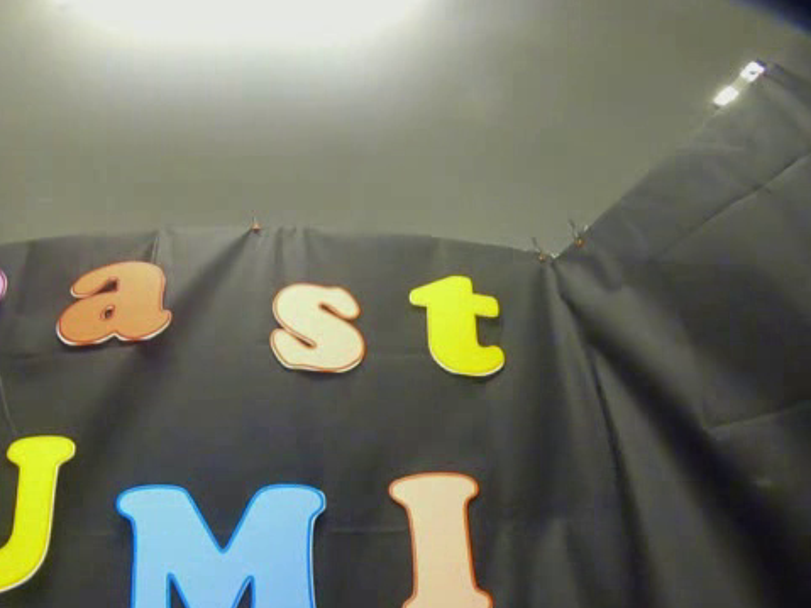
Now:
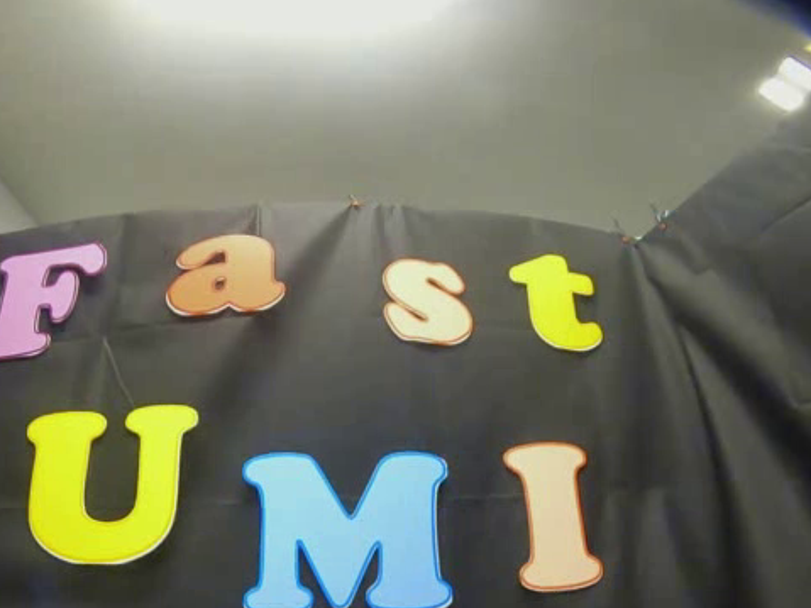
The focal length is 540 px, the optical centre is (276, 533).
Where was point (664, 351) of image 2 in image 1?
[572, 373]
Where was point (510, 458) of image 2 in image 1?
[396, 489]
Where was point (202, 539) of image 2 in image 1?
[77, 570]
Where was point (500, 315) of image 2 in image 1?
[395, 340]
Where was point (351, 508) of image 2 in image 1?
[224, 542]
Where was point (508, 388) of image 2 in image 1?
[399, 416]
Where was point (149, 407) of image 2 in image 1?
[31, 438]
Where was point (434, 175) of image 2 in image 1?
[366, 197]
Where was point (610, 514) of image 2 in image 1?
[503, 545]
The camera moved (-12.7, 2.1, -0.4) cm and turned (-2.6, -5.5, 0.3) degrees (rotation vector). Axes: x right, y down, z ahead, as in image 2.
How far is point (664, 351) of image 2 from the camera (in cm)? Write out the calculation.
In image 1: (572, 373)
Lens distortion: too large to triangulate
Depth: about 85.4 cm
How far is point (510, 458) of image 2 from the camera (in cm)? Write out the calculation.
In image 1: (396, 489)
Lens distortion: too large to triangulate
Depth: about 88.6 cm
